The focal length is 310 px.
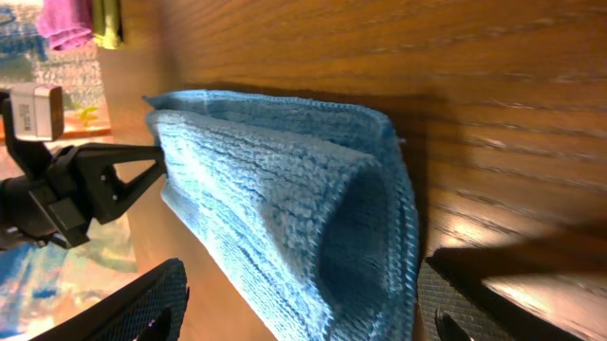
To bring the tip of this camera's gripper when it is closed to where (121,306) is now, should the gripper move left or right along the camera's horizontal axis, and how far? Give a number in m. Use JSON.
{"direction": "left", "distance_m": 0.037}

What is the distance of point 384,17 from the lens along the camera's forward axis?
0.090 m

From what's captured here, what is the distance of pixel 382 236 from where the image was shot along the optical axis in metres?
0.102

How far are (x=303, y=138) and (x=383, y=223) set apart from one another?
0.136 ft

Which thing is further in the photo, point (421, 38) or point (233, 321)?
point (233, 321)

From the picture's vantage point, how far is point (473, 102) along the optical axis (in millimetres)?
75

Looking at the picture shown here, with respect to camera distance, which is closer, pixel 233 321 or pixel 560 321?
pixel 560 321

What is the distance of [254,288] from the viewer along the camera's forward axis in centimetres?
15.4

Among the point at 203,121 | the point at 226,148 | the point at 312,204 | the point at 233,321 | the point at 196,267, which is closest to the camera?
the point at 312,204

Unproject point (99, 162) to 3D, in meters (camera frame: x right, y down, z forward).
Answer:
(-0.174, -0.006, 0.263)

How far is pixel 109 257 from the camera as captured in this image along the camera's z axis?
1318mm

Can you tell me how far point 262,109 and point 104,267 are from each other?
4.893 feet

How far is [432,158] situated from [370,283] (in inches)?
1.98

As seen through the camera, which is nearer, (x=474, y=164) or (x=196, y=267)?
(x=474, y=164)

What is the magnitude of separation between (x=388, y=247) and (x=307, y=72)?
7.3 centimetres

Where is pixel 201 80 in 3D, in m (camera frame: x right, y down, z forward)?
(-0.071, -0.064, 0.219)

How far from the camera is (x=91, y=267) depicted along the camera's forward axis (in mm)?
1285

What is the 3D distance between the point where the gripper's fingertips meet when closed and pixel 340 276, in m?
0.026

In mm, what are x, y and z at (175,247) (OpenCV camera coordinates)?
(-167, 105, 411)

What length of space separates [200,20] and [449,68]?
0.176 m

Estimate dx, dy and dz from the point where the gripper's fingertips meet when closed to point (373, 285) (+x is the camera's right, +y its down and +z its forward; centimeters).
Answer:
(2.6, 0.6, 1.3)

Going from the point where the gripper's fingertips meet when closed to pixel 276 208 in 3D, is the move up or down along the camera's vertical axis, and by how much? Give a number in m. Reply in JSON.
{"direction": "up", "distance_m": 0.022}

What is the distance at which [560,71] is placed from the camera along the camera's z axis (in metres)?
0.061

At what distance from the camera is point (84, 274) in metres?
1.272

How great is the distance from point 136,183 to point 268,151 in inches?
9.13

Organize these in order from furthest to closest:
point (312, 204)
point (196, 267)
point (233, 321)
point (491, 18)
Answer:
point (196, 267)
point (233, 321)
point (312, 204)
point (491, 18)

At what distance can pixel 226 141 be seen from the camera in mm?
142
